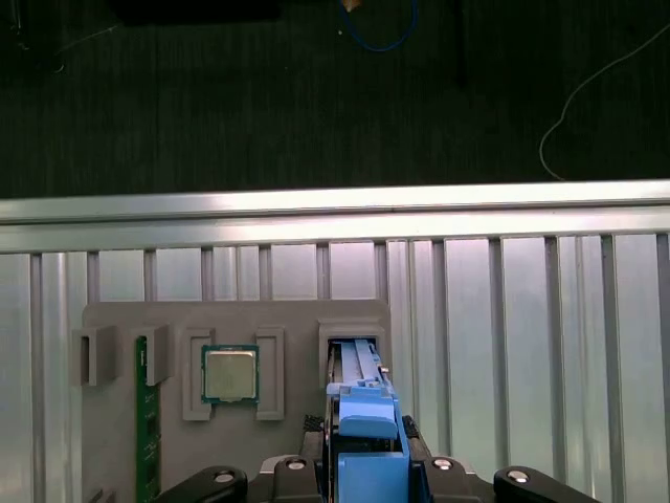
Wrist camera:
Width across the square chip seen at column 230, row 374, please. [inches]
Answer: 1.4
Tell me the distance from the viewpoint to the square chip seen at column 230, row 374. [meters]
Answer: 0.263
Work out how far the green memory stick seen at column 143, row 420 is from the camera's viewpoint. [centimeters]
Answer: 25.4
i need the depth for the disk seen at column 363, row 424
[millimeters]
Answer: 129
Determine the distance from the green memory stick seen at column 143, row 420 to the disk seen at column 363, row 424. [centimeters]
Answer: 18.6
